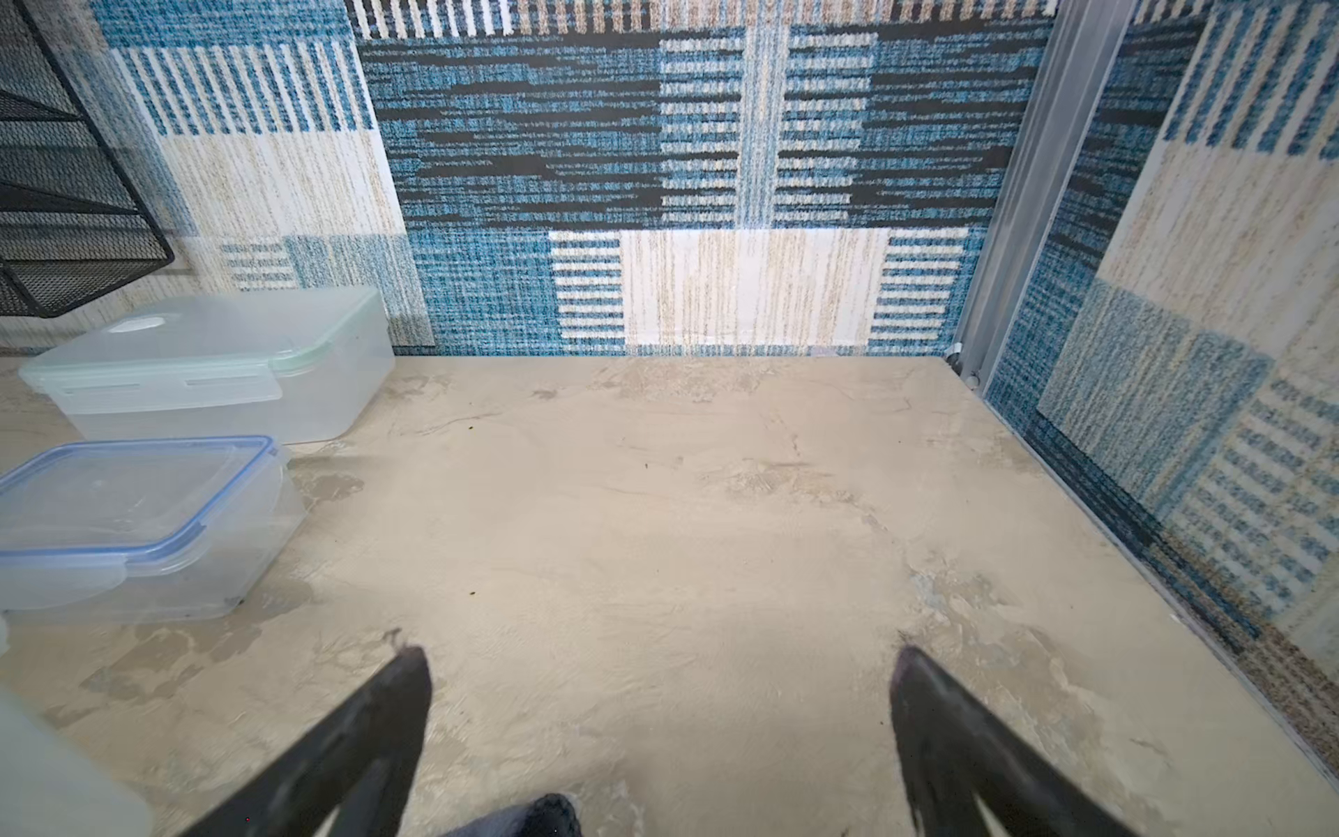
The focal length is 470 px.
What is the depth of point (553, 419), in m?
0.391
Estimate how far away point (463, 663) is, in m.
0.227
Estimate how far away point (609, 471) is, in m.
0.338
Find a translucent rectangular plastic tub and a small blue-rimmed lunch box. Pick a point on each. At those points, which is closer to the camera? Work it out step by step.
Translucent rectangular plastic tub: pixel (258, 361), depth ≈ 32.2 cm
Small blue-rimmed lunch box: pixel (146, 530), depth ≈ 22.0 cm
Depths: 22.0 < 32.2
Answer: small blue-rimmed lunch box
